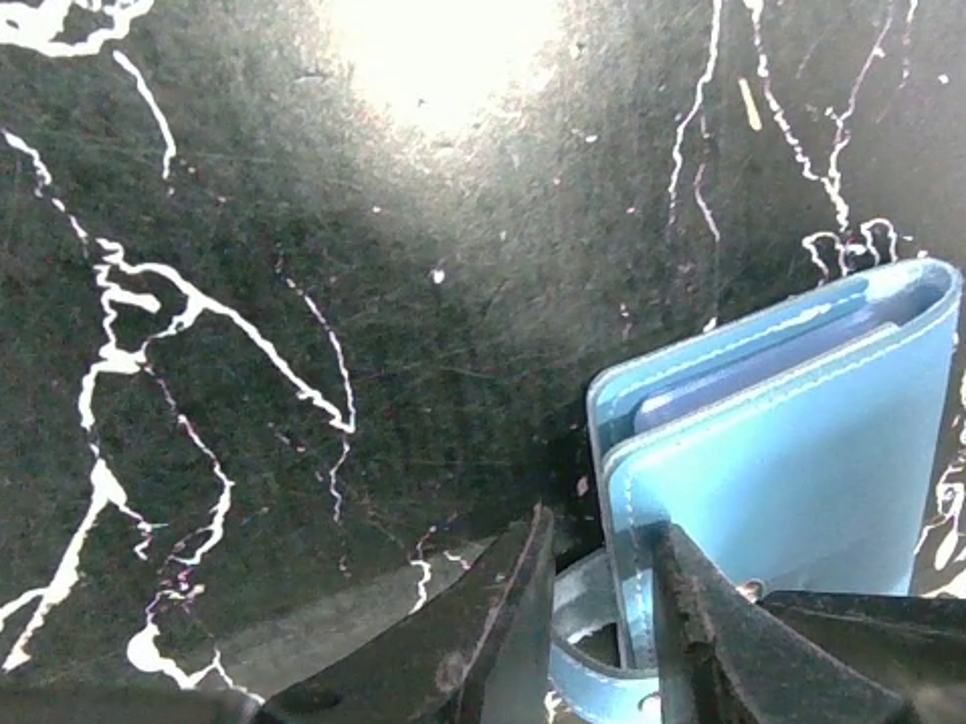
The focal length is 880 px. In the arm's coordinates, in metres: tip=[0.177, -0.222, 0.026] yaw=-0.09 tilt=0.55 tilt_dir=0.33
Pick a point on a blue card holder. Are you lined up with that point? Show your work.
Blue card holder: at (766, 427)
Where the gripper would land: (596, 529)
Error right in the image ≈ 0.026 m
Error up in the image ≈ 0.018 m
Image right, in the arm's axes = (cos(yaw), sin(yaw)) = (cos(-0.09), sin(-0.09)) = (0.996, -0.090)
Image up, in the arm's axes = (-sin(yaw), cos(yaw)) = (0.090, 0.996)
Move = error right * image right + error up * image up = 0.026 * (0.996, -0.090) + 0.018 * (0.090, 0.996) = (0.028, 0.016) m
New position = tip + move = (0.177, -0.222) + (0.028, 0.016) = (0.205, -0.206) m
Length of the move = sqrt(0.028^2 + 0.016^2) = 0.032 m
Lined up (within 0.02 m)? 0.032 >= 0.02, so no
